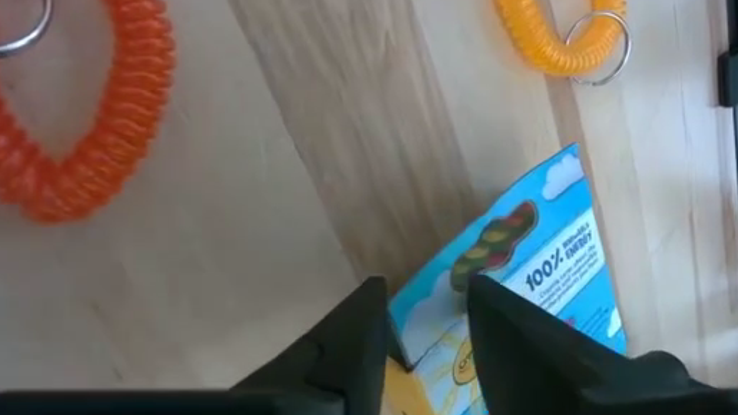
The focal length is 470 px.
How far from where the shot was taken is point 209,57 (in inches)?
3.77

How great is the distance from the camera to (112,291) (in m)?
0.091

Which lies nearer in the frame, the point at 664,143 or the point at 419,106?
the point at 419,106

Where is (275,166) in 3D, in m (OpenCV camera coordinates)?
(-0.021, -0.009, 0.106)

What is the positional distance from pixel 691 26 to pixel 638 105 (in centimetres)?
5.5

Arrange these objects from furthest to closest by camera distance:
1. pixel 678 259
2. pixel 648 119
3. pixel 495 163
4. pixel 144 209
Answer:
pixel 678 259, pixel 648 119, pixel 495 163, pixel 144 209

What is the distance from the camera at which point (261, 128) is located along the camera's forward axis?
0.103 m

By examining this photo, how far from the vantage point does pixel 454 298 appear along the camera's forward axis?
10.4 cm

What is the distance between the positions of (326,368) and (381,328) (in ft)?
0.077

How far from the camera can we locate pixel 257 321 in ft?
0.354

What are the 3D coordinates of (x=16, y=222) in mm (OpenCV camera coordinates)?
(-61, 3, 82)

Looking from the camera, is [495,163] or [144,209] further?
[495,163]

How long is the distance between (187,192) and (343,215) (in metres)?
0.037

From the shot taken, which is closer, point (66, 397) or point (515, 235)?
point (66, 397)

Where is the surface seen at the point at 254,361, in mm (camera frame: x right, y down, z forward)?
(-27, 36, 109)

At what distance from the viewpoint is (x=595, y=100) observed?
16.9 cm

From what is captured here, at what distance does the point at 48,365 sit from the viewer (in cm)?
8.7

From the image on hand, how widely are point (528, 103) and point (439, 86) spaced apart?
3.8 cm

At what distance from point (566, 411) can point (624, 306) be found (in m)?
0.168

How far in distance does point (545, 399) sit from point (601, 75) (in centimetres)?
14.4

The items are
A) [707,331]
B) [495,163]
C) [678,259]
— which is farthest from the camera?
[707,331]

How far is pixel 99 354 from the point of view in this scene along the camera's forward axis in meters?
0.091

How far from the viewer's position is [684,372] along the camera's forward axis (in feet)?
0.615
